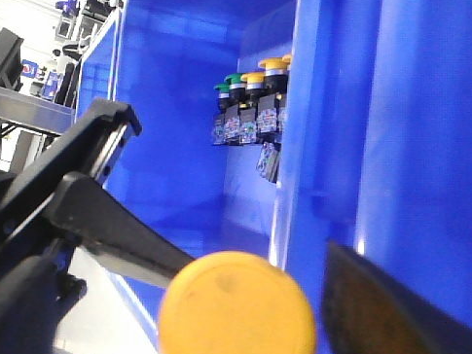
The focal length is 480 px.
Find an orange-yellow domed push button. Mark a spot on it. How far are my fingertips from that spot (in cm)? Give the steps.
Where the fingertips would meet: pixel (188, 285), depth ≈ 11.7 cm
Orange-yellow domed push button: pixel (236, 331), depth ≈ 9.8 cm
Forward = object depth − fingertip depth = 9.8 − 11.7 = -1.9 cm
Right of the fingertips ≈ 1.0 cm
Down from the fingertips ≈ 0.4 cm
Distance = √(forward² + right² + down²) = √((-1.9)² + 1.0² + 0.4²) = 2.2 cm
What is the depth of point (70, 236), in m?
0.174
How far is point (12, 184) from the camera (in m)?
0.173
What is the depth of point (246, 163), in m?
0.559
